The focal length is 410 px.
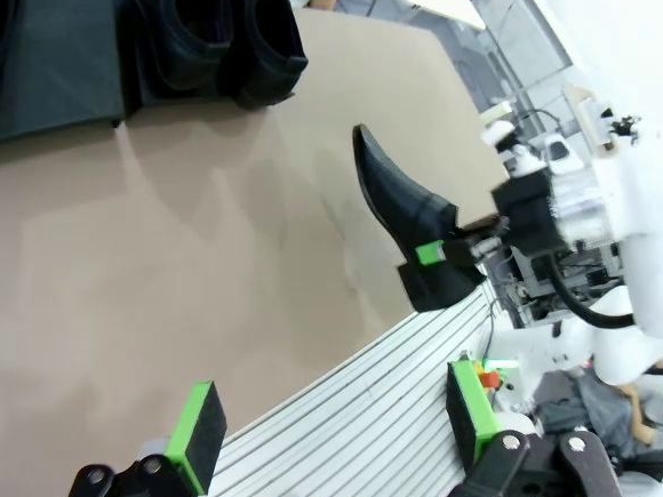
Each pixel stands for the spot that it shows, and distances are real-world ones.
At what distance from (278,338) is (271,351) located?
0.018 m

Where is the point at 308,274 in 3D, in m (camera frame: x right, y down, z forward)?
(-0.031, 0.035, 0.546)

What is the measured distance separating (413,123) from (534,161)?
43.7 centimetres

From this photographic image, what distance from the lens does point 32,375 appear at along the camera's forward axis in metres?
0.311

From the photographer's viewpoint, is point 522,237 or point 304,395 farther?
point 304,395

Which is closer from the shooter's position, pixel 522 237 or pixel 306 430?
pixel 522 237

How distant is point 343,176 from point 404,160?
0.552 feet

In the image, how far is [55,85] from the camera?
1.070 feet

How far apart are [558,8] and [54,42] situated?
4042mm

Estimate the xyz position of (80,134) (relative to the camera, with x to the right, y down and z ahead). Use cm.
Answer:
(-28.6, -13.3, 40.3)

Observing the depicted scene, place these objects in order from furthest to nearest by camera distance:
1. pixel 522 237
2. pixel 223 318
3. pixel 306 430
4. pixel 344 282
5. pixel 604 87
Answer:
pixel 604 87 > pixel 306 430 > pixel 344 282 > pixel 223 318 > pixel 522 237

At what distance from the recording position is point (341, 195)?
2.050 feet

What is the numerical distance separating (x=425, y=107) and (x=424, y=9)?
46.7 cm

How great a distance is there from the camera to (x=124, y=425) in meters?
0.353

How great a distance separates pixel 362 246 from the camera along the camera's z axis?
2.041 feet

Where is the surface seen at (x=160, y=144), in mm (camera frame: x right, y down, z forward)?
(-206, -127, 465)

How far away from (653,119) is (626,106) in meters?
0.265

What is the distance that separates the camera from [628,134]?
209.4 centimetres

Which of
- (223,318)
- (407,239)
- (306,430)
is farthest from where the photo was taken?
(306,430)

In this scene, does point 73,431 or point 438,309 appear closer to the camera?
point 73,431

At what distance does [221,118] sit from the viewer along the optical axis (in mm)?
529

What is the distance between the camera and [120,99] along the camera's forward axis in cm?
37.5

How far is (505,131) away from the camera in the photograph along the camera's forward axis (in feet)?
1.316
